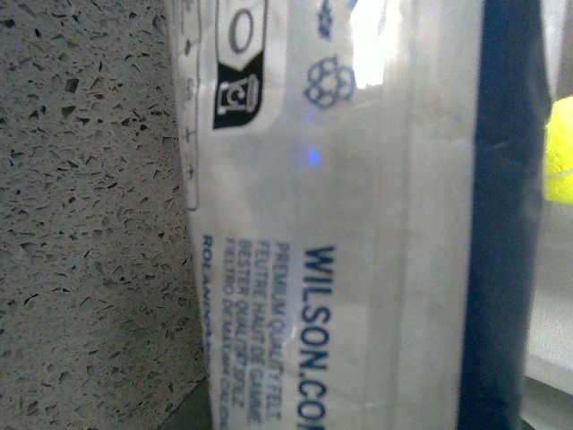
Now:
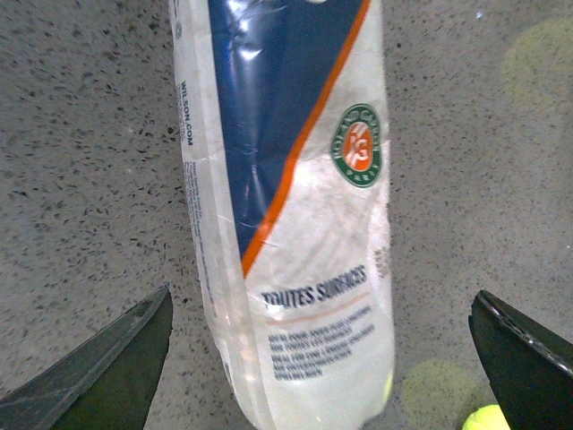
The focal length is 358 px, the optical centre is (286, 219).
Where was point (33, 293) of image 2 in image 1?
out of view
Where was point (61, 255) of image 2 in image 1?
out of view
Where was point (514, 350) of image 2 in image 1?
on the gripper
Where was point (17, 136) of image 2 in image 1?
out of view
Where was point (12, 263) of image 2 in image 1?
out of view
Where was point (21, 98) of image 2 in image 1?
out of view
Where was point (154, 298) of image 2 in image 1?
on the gripper
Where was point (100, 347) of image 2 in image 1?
on the gripper
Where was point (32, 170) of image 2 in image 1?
out of view
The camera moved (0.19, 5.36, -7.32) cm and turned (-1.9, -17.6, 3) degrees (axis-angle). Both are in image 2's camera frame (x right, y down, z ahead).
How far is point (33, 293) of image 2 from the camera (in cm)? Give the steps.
Match in image 1: out of view, so can't triangulate
Depth by eye: about 14.6 cm
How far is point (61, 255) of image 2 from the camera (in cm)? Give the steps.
Match in image 1: out of view, so can't triangulate
Depth by eye: about 14.8 cm
